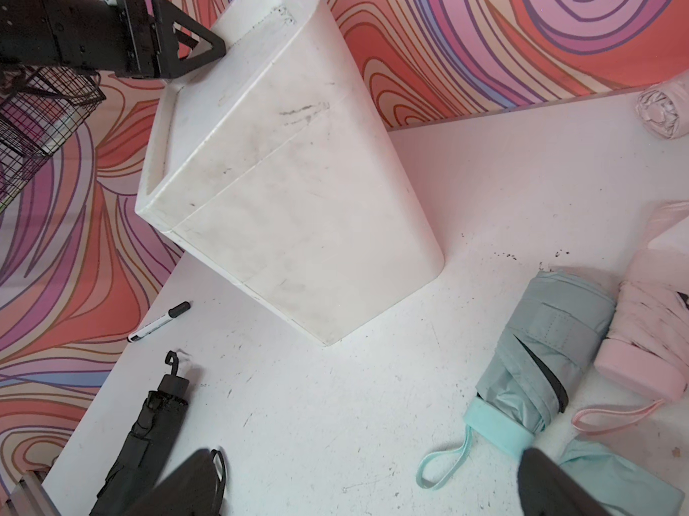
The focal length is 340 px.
how far forward along the approach axis is the umbrella near column 554, row 332 relative to the finger tips
172 mm.
left or right to line up w/ the umbrella near column 554, row 332?
Right.
